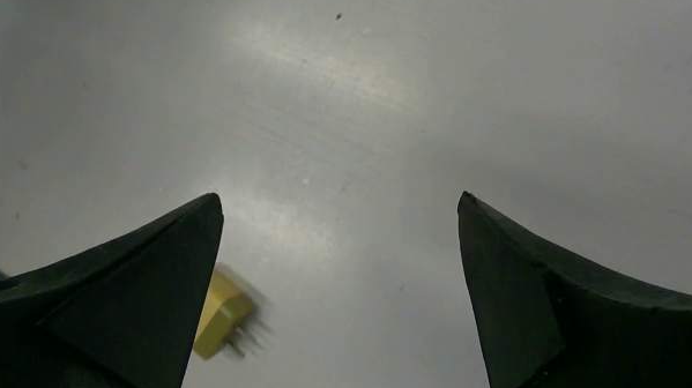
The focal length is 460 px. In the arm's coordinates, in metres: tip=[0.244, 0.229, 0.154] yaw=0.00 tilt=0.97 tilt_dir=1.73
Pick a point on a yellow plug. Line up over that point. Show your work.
Yellow plug: pixel (227, 306)
Where the gripper would land: (401, 194)
Error right in the picture ~ -0.107 m
Error up in the picture ~ -0.070 m
Picture right, in the arm's axes = (cos(yaw), sin(yaw)) = (cos(0.00), sin(0.00)) = (1.000, 0.000)
Picture up, in the arm's axes = (-sin(yaw), cos(yaw)) = (0.000, 1.000)
Move = error right * picture right + error up * picture up = -0.107 * (1.000, 0.000) + (-0.070) * (0.000, 1.000) = (-0.107, -0.070) m
Target = tip + move = (0.244, 0.229) + (-0.107, -0.070) = (0.137, 0.159) m
Length of the move = sqrt((-0.107)**2 + (-0.070)**2) = 0.128 m
Lined up before moving (within 0.02 m)? 0.128 >= 0.02, so no
